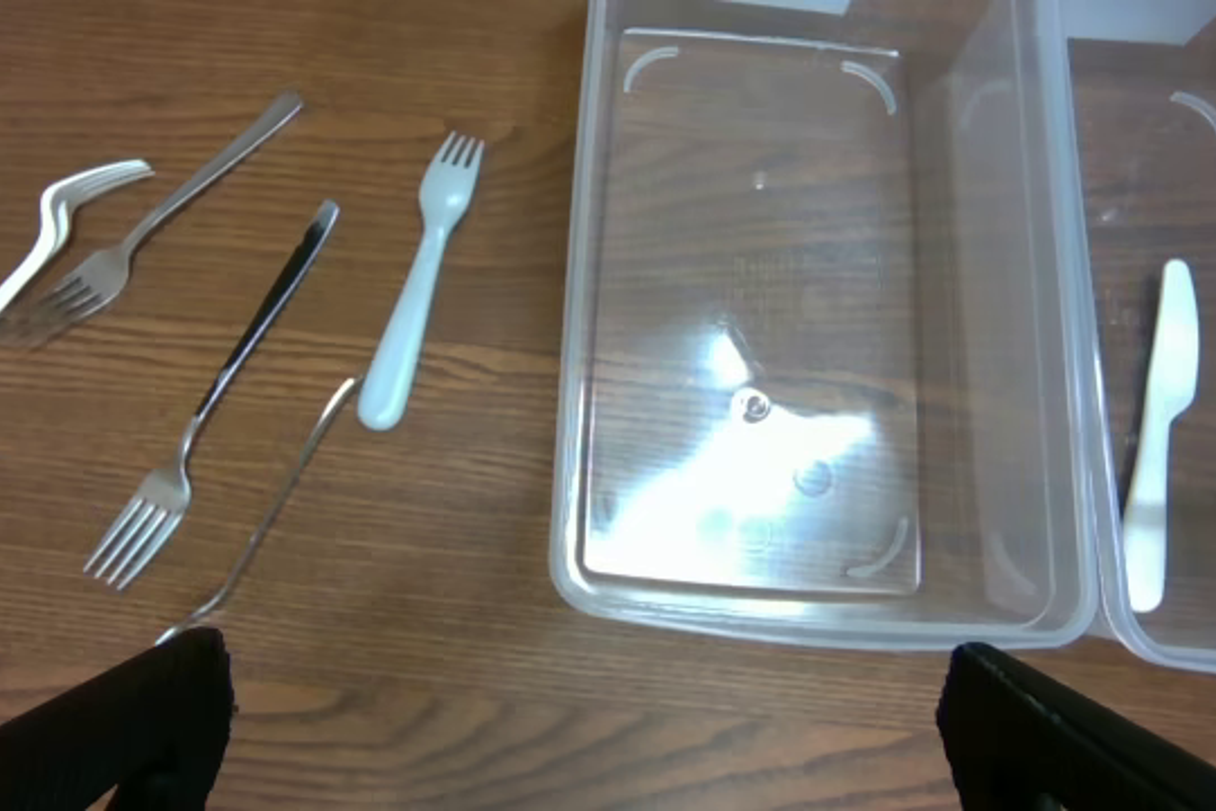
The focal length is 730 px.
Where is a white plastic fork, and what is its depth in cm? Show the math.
Location: (444, 192)
Edge pixels: (371, 428), (463, 136)
Size in the image = sqrt((463 - 371)^2 + (428 - 136)^2) = 306 px
Physical size: about 15.9 cm
Distance from the camera = focal length * physical size / size in the image = 730 * 15.9 / 306 = 37.9 cm
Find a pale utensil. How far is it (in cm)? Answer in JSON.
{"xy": [88, 183], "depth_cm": 36.2}
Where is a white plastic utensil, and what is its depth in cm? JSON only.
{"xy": [1176, 334], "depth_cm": 36.4}
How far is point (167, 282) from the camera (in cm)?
35.7
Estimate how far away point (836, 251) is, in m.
0.375
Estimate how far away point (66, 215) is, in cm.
35.7
